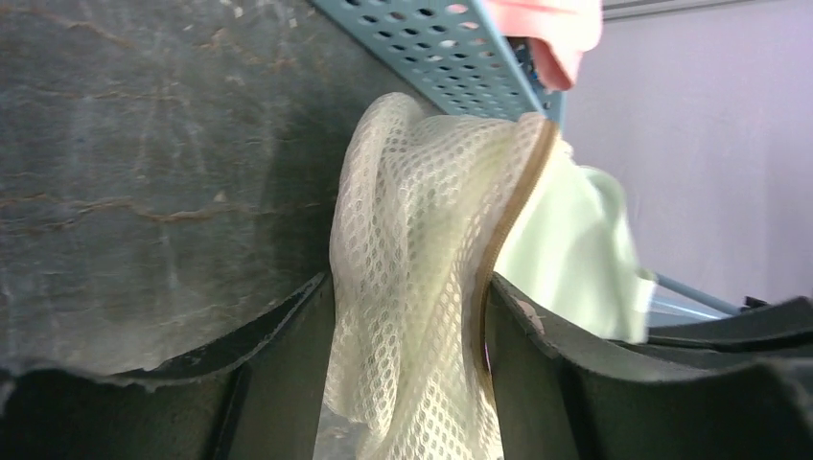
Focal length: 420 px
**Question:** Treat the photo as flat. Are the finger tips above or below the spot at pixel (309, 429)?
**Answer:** Above.

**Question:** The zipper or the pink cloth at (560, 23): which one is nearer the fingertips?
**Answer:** The zipper.

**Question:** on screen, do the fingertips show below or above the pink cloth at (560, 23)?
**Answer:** Below.

